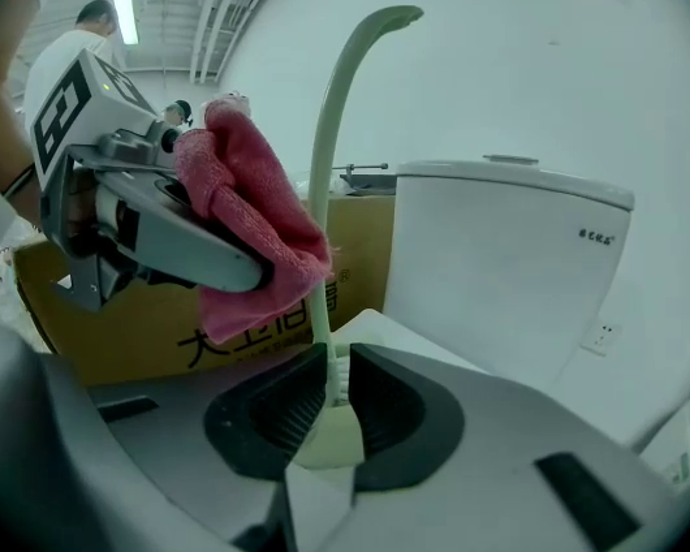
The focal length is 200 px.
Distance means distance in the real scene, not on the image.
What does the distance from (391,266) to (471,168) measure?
0.224 metres

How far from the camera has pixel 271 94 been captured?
3.142ft

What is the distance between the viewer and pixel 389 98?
0.475 metres

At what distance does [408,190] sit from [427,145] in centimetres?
28.7

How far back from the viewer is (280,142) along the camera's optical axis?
1001 mm

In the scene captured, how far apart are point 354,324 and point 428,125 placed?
0.554 metres

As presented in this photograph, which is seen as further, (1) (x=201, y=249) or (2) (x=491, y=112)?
(2) (x=491, y=112)

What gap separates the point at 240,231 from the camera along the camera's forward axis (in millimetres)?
80

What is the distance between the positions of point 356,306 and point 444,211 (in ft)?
1.126

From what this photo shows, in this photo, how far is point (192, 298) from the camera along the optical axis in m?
0.274

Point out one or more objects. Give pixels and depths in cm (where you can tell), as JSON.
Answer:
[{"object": "pale green toilet brush", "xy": [328, 142]}, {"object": "toilet tank", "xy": [513, 248], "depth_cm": 21.9}, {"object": "cloth", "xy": [264, 214], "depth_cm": 8.8}]

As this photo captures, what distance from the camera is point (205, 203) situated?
0.073 m

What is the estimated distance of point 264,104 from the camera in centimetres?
104.6

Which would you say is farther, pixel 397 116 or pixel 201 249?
pixel 397 116

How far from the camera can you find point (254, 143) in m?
0.075

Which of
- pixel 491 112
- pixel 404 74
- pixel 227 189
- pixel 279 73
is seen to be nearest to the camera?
pixel 227 189

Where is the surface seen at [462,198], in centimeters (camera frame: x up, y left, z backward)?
(10.8, -17.4, -24.9)

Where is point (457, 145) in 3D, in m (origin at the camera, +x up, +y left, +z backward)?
(0.325, -0.296, -0.399)
